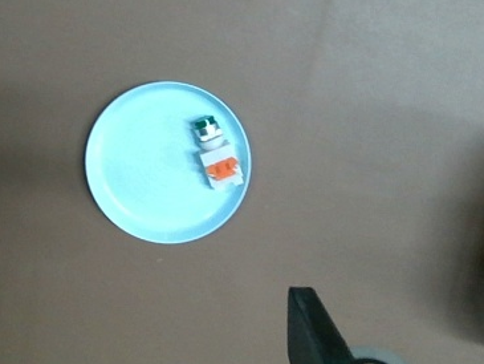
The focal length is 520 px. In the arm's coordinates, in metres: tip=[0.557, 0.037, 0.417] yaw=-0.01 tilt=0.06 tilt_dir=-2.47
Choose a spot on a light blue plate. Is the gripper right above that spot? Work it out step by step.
Light blue plate: pixel (147, 181)
Where the gripper would land: (179, 115)
Error right in the picture ≈ -0.038 m
Error up in the picture ≈ -0.075 m
Picture right, in the arm's axes = (cos(yaw), sin(yaw)) = (cos(-0.01), sin(-0.01)) = (1.000, -0.010)
Picture up, in the arm's axes = (-sin(yaw), cos(yaw)) = (0.010, 1.000)
Move = error right × picture right + error up × picture up = -0.038 × (1.000, -0.010) + (-0.075) × (0.010, 1.000) = (-0.039, -0.075) m
Target = tip + move = (0.557, 0.037) + (-0.039, -0.075) = (0.518, -0.038) m
Length of the move = √((-0.039)² + (-0.075)²) = 0.085 m
Lined up (within 0.02 m)? 0.085 ≥ 0.02, so no
